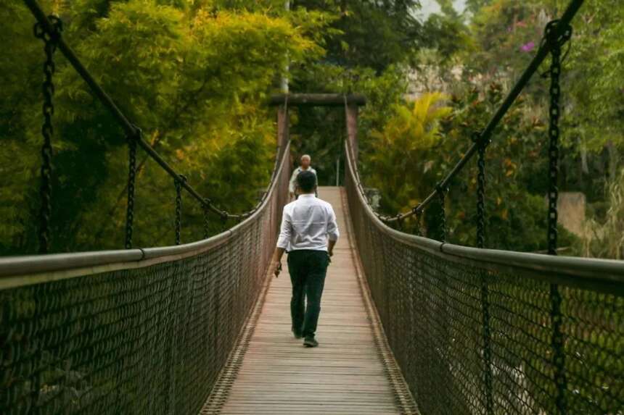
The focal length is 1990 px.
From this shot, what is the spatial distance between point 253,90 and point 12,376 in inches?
862

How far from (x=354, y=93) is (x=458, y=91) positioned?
1996 centimetres

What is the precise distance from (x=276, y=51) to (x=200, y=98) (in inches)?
40.0

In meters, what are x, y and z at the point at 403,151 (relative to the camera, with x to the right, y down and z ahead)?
(1.57, -0.97, 34.31)

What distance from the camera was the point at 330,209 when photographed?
42.5 ft

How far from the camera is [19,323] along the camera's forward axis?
3745 millimetres

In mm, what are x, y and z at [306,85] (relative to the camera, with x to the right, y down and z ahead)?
(-118, -2644, 43081)

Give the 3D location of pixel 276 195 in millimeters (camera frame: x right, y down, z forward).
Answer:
(-453, -159, 25575)

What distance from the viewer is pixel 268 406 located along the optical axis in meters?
9.64

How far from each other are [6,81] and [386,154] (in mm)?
16068

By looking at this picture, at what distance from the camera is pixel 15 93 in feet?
64.4

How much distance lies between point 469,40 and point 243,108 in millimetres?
15020

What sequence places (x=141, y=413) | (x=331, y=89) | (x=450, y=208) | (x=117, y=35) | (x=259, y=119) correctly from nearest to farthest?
(x=141, y=413)
(x=117, y=35)
(x=450, y=208)
(x=259, y=119)
(x=331, y=89)

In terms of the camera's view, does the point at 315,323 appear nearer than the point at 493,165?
Yes

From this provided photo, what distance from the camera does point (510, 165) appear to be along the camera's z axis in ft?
92.6

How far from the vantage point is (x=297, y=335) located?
45.0ft

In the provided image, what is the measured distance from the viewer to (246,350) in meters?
13.0

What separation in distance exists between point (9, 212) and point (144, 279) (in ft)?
42.5

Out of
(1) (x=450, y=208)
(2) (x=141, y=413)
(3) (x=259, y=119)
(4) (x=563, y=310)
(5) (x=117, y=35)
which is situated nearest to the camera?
(4) (x=563, y=310)

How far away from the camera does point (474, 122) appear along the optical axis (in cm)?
2883

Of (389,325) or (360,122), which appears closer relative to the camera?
(389,325)

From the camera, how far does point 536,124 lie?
91.1 feet

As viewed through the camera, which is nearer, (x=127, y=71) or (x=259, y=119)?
(x=127, y=71)
